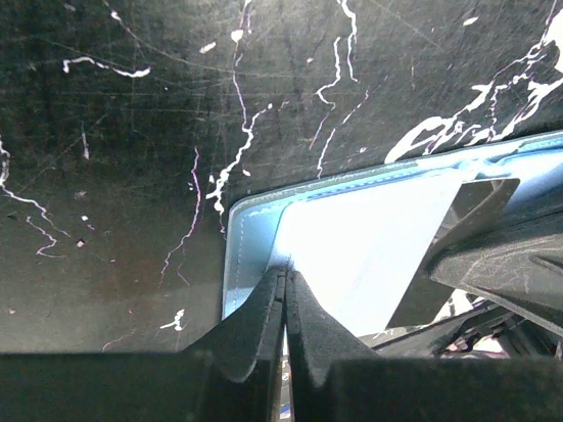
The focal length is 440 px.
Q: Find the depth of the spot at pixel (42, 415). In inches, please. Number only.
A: 1.2
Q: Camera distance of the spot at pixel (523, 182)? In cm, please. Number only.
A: 15.6
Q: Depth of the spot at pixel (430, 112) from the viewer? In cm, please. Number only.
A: 11.8
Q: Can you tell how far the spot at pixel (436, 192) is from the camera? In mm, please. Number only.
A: 141
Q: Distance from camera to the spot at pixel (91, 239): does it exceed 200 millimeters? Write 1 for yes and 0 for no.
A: 0
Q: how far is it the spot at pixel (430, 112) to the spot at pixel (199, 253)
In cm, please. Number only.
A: 7.4
